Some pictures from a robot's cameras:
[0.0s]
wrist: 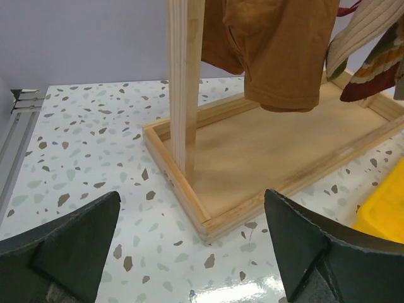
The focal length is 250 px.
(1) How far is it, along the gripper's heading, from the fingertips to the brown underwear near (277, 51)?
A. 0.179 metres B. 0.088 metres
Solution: A.
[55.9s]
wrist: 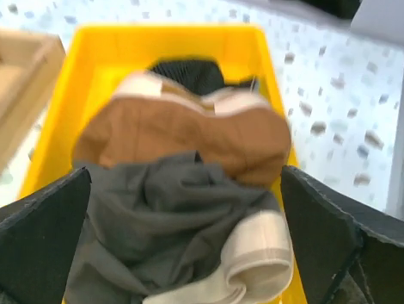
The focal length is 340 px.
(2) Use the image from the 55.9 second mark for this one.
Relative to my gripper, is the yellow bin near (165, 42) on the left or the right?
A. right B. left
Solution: B.
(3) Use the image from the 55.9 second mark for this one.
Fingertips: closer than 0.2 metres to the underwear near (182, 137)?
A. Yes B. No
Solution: A.
